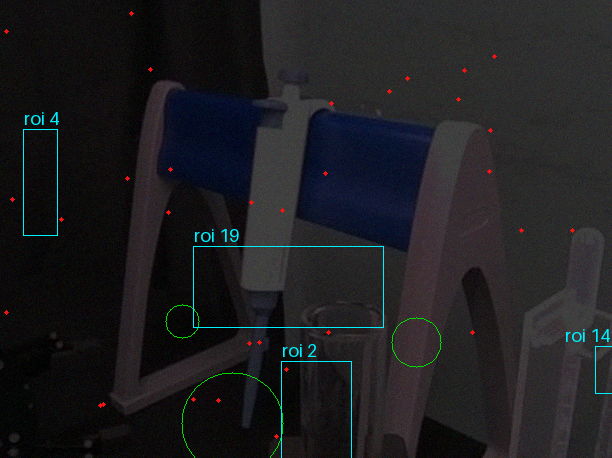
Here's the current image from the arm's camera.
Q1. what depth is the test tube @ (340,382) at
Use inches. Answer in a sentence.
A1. Along the camera's viewing axis, the test tube @ (340,382) is 5.4 in out.

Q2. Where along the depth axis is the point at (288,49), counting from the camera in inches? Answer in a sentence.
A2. The photo places the point at (288,49) at a depth of 37.9 in.

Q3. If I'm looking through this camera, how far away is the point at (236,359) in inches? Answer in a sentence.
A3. The scene depth at the point at (236,359) is 27.2 in.

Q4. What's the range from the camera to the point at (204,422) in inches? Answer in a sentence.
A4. The point at (204,422) sits 23.2 in from the camera.

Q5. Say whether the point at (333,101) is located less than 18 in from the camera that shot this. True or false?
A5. False.

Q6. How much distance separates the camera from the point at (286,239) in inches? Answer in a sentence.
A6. The point at (286,239) is at a depth of 17.1 in.

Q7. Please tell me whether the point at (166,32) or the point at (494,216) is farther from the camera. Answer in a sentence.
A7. Measured from the camera, the farther of the point at (166,32) and the point at (494,216) is the point at (166,32).

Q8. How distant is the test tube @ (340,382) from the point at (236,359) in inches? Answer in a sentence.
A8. From the point at (236,359) to the test tube @ (340,382) it is 22.4 in.

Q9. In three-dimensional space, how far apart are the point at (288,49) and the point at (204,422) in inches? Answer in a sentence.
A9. Measured point to point, the point at (288,49) and the point at (204,422) are 22.2 in apart.

